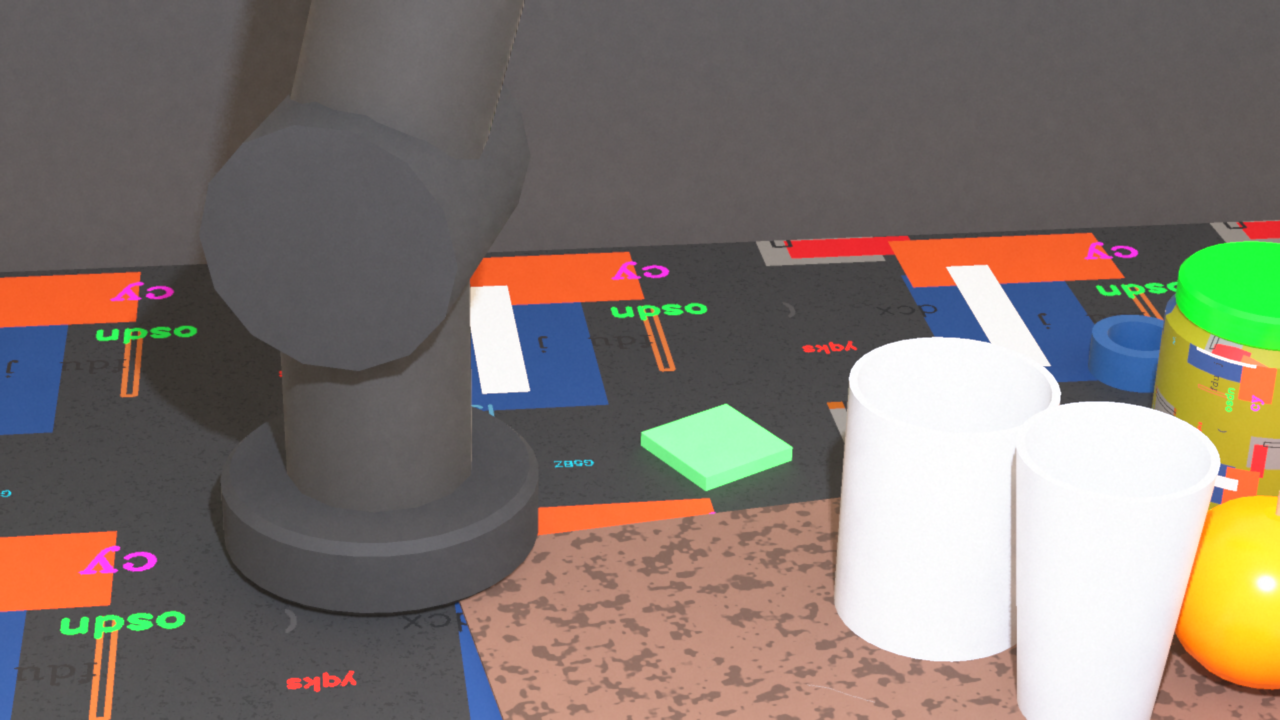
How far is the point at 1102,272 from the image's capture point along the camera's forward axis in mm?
1295

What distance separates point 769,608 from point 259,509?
0.704ft

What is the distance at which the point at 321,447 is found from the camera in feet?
3.221

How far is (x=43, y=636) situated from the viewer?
0.969 metres

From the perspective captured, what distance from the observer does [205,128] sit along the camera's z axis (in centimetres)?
138.9

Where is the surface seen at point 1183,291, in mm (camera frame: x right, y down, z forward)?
(226, -28, 998)

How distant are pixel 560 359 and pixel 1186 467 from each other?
38.0 centimetres

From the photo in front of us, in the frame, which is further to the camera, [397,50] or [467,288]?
[467,288]

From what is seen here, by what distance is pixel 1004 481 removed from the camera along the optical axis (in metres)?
0.929

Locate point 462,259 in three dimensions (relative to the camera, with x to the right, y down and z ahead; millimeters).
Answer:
(-68, -38, 914)

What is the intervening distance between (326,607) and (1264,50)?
0.759 m

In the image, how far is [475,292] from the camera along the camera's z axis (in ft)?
4.122

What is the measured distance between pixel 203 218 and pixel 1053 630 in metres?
0.358

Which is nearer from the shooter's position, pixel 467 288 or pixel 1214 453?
pixel 1214 453

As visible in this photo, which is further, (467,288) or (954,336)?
(954,336)

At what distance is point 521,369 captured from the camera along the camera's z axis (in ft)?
3.876

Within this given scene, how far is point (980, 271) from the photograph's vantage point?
1.293 m
